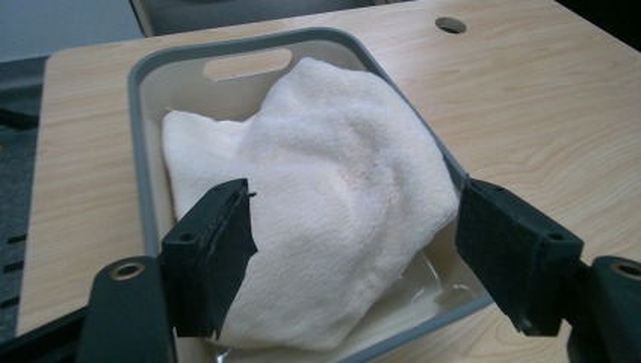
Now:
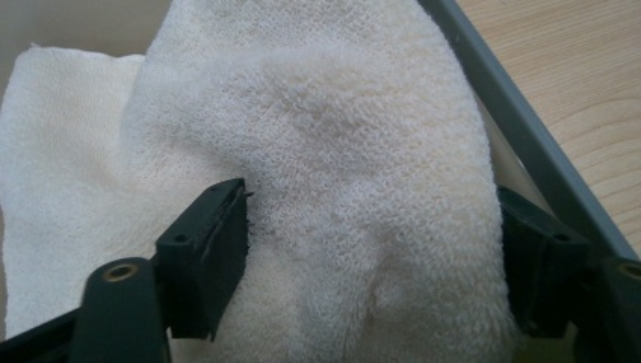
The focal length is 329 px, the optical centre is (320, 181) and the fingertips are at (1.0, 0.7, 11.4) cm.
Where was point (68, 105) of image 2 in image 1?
[201, 138]
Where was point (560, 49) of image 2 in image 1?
[469, 135]
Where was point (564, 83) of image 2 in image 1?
[471, 153]
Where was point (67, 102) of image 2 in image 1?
[200, 137]
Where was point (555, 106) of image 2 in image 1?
[468, 164]
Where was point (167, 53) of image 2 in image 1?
[277, 111]
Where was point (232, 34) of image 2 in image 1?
[315, 104]
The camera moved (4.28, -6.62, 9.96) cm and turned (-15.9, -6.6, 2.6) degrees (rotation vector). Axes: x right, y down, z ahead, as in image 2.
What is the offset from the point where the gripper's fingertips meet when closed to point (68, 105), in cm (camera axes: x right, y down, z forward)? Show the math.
Same point in image 1: (201, 138)
Lens distortion: small
Corrected for the turn = (201, 138) rotated by (15.9, 6.6, -2.6) degrees = (231, 47)
Shift in x = 231 − 68 = 163 px
Pixels from centre = 231 − 320 = -89 px
Depth = (focal length × move right − pixels from centre × move ahead) ÷ shift = (329 × 4.28 − (-89) × 9.96) ÷ 163 = (1408.12 − (-886.44)) ÷ 163 = 2294.56 ÷ 163 = 14.1 cm
Right of the camera = (x − centre x) × depth ÷ focal length = (68 − 320) × 14.1 ÷ 329 = -10.8 cm
Down from the camera = (y − centre y) × depth ÷ focal length = (105 − 181) × 14.1 ÷ 329 = -3.3 cm
From the fingertips = (right, down, depth) − fingertips = (-10.8, -3.3, 14.1) − (1.0, 0.7, 11.4) = (-11.8, -4.0, 2.7) cm
Is that point where the fingertips would close? no
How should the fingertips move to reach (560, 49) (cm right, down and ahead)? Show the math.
Same point in image 1: (469, 135)
Lens distortion: small
Corrected for the turn = (469, 135) rotated by (15.9, 6.6, -2.6) degrees = (529, 20)
Shift in x = 529 − 560 = -31 px
Pixels from centre = 529 − 320 = 209 px
Depth = (focal length × move right − pixels from centre × move ahead) ÷ shift = (329 × 4.28 − 209 × 9.96) ÷ (-31) = (1408.12 − 2081.64) ÷ (-31) = -673.52 ÷ (-31) = 21.7 cm
Right of the camera ≈ 16.0 cm
Down from the camera ≈ -8.8 cm
From the fingertips = (right, down, depth) − fingertips = (16.0, -8.8, 21.7) − (1.0, 0.7, 11.4) = (15.0, -9.5, 10.3) cm
Is that point where the fingertips would close? no
